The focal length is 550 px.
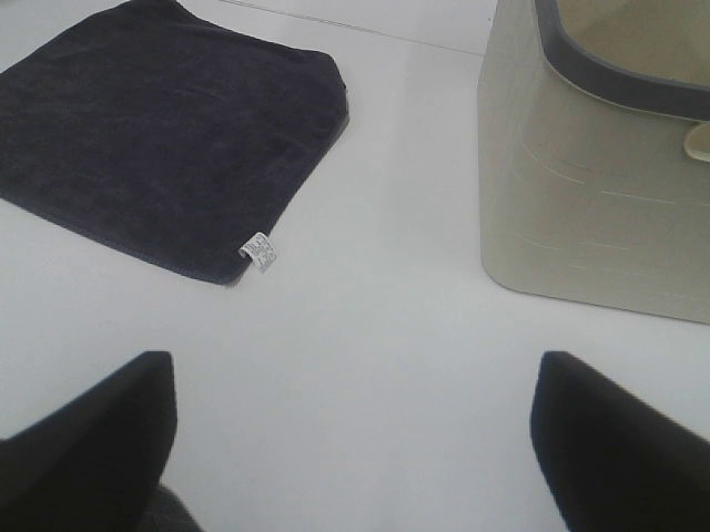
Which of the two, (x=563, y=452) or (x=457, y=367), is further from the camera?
(x=457, y=367)

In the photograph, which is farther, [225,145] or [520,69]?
[225,145]

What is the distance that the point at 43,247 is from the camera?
0.416m

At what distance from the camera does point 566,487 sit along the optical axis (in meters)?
0.106

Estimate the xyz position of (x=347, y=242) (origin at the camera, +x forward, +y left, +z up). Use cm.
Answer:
(46.3, 0.6, 0.4)

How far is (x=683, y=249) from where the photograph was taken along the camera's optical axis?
1.255 feet

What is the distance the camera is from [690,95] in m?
0.288

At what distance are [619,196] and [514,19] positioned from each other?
0.180 m

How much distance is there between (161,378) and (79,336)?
0.309 m

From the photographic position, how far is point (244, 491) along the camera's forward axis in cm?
33.2

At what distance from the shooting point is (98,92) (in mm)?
527

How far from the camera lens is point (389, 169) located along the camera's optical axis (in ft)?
1.735

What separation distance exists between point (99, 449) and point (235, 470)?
0.900 feet

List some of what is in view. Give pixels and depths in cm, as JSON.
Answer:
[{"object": "towel", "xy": [161, 126], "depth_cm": 51.1}]

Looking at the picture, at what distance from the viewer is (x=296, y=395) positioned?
14.69 inches

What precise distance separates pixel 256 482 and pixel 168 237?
203 millimetres

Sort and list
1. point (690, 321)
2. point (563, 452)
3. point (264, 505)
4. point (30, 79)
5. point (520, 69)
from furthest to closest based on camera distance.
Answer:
point (30, 79) → point (690, 321) → point (520, 69) → point (264, 505) → point (563, 452)

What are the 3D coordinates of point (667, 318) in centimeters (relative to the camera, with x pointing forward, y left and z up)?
(45.5, -25.3, -5.8)
